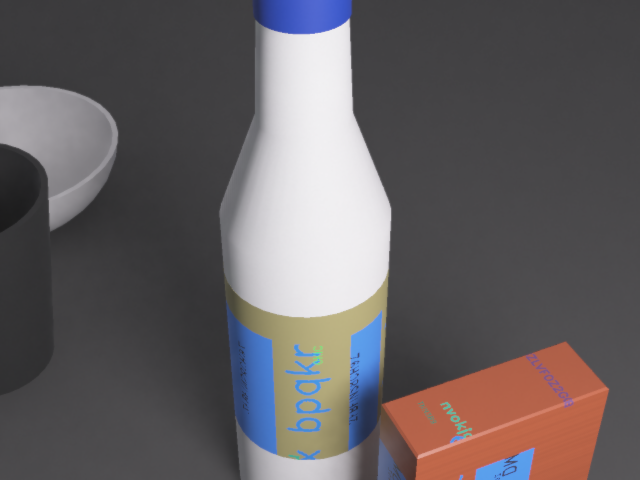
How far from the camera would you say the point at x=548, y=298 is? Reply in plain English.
Around 537 mm.
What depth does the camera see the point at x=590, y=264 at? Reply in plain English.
The depth is 558 mm.
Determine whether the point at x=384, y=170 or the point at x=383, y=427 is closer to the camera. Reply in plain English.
The point at x=383, y=427 is closest.
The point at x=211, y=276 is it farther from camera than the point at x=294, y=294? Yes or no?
yes
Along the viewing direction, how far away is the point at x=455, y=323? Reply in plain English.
Estimated at 522 mm.
